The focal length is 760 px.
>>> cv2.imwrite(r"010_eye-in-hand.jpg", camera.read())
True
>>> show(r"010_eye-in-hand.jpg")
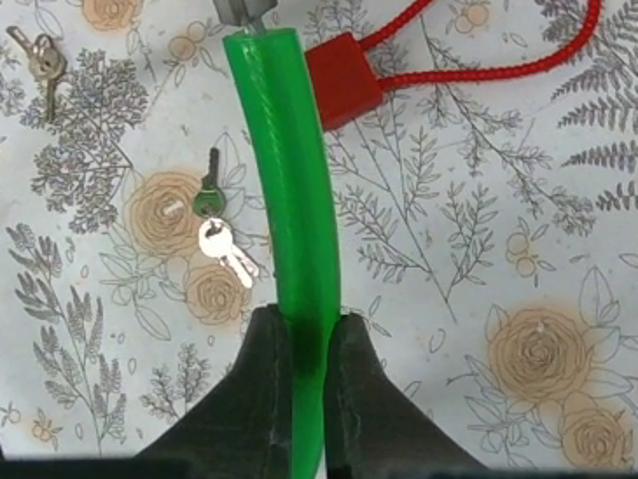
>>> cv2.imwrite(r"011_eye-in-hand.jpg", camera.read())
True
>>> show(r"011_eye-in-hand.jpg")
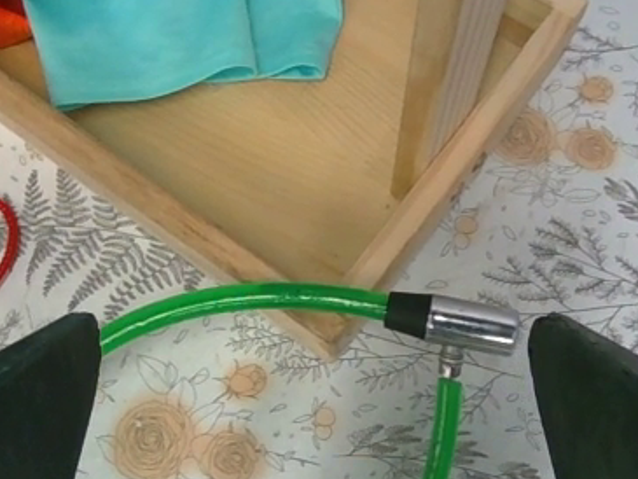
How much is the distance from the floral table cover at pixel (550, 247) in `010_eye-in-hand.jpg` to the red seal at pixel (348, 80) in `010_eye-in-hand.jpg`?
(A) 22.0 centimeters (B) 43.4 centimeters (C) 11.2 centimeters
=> C
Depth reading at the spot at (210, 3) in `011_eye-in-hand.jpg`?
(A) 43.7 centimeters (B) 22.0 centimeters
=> A
